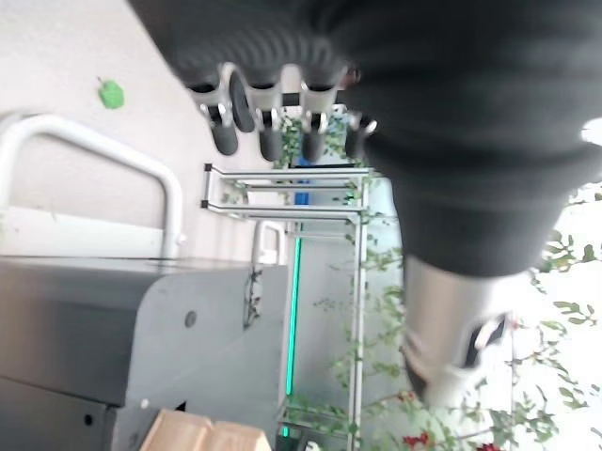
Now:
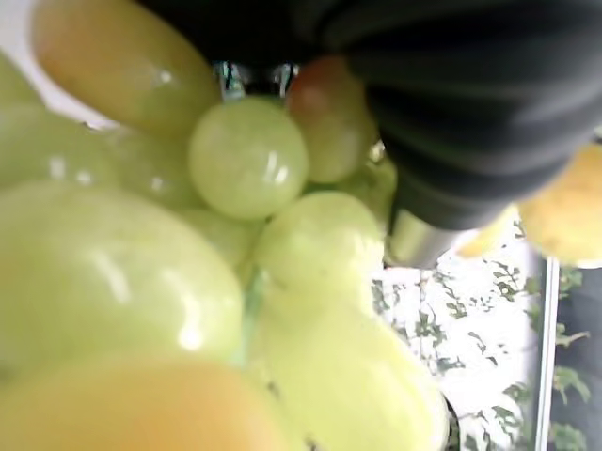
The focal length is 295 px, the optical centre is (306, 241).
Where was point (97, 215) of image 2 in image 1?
out of view
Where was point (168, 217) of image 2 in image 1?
out of view
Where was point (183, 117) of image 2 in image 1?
out of view
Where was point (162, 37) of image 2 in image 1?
out of view
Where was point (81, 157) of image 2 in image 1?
out of view
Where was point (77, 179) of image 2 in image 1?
out of view
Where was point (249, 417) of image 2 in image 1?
out of view
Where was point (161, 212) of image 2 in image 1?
out of view
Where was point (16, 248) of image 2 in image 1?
out of view
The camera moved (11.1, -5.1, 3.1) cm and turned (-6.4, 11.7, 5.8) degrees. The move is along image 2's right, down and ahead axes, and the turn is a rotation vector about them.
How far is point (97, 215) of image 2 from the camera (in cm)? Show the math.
In image 1: out of view, so can't triangulate
Depth ≈ 5.5 cm
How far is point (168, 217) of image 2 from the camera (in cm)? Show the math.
In image 1: out of view, so can't triangulate
Depth ≈ 6.2 cm
